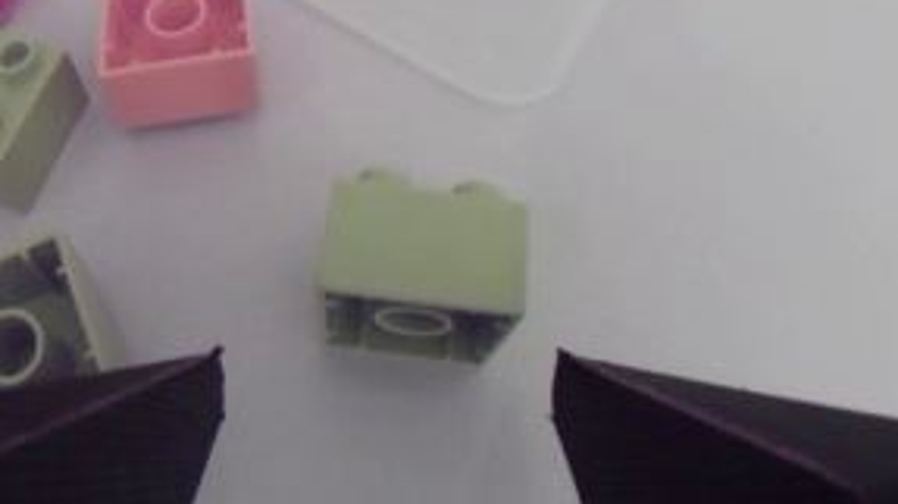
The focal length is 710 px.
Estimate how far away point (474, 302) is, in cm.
10.4
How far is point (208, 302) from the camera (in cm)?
13.3
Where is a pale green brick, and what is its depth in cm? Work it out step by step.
Location: (427, 261)
Edge pixels: (319, 254), (527, 280)
Span in pixels = sqrt((527 - 319)^2 + (280 - 254)^2) = 210 px
True span: about 3.1 cm
Depth = focal length * true span / span in pixels = 710 * 3.1 / 210 = 10.5 cm
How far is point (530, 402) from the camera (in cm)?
12.8
